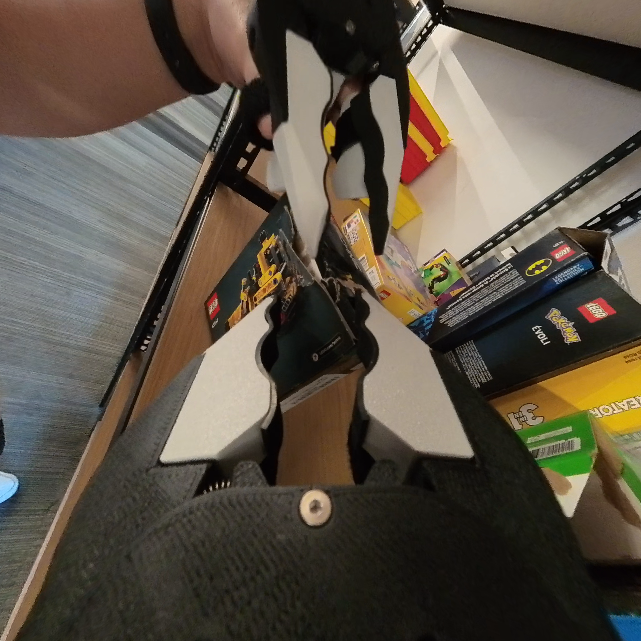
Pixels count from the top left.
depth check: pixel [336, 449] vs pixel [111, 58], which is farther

pixel [336, 449]

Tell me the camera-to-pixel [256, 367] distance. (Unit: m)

0.087

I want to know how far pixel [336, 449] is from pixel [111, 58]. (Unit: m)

0.358

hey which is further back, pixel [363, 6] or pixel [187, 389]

pixel [363, 6]

